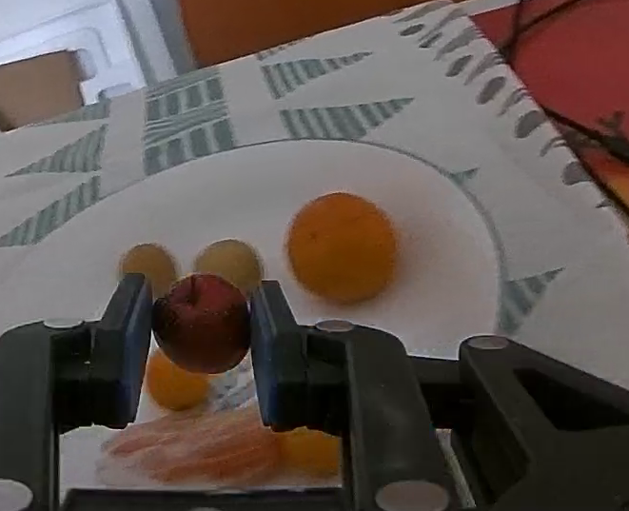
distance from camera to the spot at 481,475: 82 millimeters.
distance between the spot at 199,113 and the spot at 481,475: 395 millimeters.
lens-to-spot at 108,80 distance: 1675 millimeters.
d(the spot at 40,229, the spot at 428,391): 335 millimeters.
